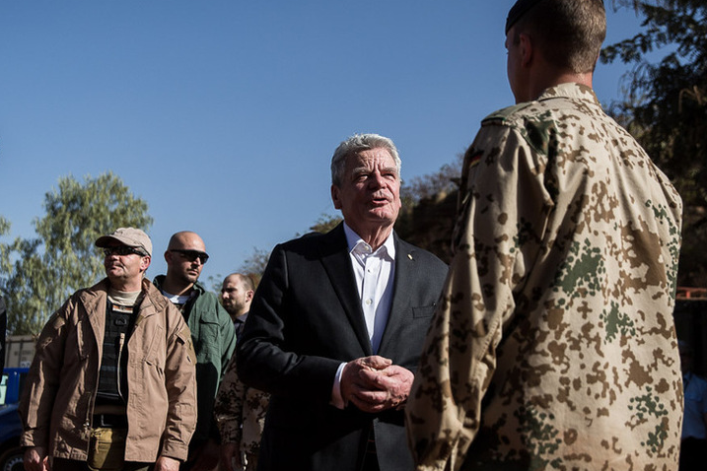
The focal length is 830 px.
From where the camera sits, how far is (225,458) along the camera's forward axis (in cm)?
557

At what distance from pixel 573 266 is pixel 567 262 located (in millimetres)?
17

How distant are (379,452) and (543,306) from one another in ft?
3.55

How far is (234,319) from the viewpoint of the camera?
7.47 meters

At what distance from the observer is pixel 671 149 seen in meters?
15.7

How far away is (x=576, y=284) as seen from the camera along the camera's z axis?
2.04 metres

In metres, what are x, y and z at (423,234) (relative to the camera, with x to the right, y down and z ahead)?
(1.84, -0.04, 22.12)

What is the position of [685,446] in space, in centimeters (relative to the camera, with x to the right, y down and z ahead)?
(339, 217, 870)

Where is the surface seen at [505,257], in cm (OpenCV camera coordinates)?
(36, 5, 202)

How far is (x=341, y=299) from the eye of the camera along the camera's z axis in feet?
10.3

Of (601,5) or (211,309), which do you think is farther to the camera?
(211,309)

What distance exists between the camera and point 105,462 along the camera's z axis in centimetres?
459

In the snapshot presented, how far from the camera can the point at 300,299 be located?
3156 mm

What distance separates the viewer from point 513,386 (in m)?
2.00

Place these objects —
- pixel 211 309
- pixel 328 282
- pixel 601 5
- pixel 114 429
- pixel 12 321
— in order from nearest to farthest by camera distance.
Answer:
pixel 601 5 → pixel 328 282 → pixel 114 429 → pixel 211 309 → pixel 12 321

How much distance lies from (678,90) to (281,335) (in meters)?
14.0

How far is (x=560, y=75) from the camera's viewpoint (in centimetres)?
235

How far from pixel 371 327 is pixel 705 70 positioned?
45.7 ft

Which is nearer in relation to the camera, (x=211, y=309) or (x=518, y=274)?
(x=518, y=274)

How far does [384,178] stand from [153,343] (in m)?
2.22

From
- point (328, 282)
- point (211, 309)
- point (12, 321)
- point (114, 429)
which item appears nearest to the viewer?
point (328, 282)

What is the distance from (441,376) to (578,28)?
3.45ft

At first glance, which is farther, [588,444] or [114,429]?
[114,429]
